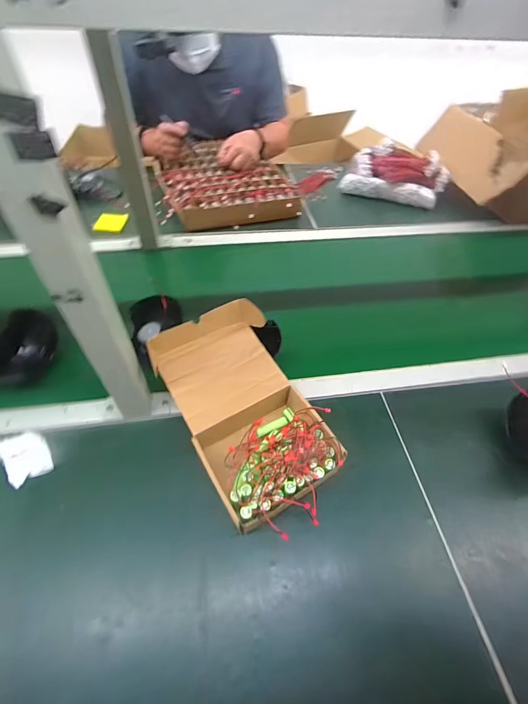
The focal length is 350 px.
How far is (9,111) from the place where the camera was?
8.72 inches

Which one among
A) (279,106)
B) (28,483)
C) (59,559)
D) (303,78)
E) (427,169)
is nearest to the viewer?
(59,559)

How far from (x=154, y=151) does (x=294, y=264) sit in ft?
1.690

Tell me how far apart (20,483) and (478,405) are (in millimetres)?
683

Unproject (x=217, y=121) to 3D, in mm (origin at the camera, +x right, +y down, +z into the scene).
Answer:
(-145, -724, 1082)

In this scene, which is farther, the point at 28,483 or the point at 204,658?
the point at 28,483

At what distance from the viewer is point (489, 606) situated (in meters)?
0.407

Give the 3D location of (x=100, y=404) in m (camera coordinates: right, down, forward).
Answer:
(-0.266, 0.086, 0.561)

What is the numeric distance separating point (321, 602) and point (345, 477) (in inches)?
6.00

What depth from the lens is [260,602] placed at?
397 millimetres

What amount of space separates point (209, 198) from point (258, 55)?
483 mm

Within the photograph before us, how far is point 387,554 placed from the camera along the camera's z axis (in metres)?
0.436

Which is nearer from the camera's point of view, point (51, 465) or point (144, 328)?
point (51, 465)

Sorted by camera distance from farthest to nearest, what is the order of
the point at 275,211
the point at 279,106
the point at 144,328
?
the point at 279,106, the point at 275,211, the point at 144,328

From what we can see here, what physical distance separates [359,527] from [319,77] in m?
2.003

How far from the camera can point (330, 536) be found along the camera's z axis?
0.446 meters

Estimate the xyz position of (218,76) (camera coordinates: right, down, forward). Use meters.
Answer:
(-0.130, -0.783, 0.980)

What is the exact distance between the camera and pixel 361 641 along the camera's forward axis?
38.2 centimetres

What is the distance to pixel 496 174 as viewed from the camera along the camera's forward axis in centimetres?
88.3

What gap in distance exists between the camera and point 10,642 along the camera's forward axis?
0.373m

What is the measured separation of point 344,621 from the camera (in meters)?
0.392

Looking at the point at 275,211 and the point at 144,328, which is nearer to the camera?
the point at 144,328

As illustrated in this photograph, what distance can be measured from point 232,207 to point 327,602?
2.595ft
